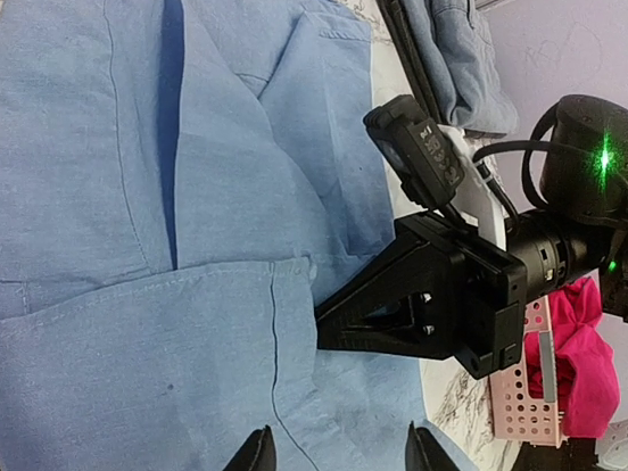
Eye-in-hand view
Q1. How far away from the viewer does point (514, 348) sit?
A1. ~17.5 cm

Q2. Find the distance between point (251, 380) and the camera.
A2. ~17.0 cm

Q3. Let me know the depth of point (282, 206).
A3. ~20.1 cm

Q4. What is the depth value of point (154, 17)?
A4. ~18.2 cm

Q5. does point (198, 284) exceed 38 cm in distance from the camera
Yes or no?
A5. no

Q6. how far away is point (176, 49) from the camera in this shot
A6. ~17.4 cm

